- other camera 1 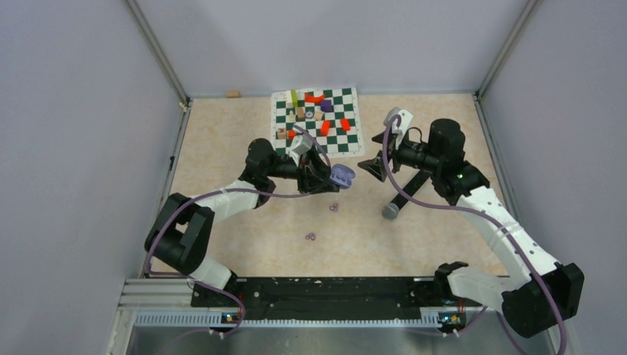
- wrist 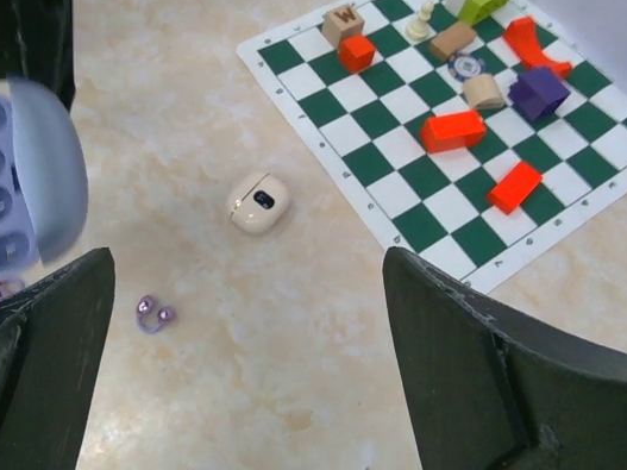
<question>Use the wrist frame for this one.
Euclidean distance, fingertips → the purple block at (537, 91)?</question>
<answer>Approx. 0.448 m</answer>
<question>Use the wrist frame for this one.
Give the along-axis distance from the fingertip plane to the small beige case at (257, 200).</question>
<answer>Approx. 0.189 m</answer>
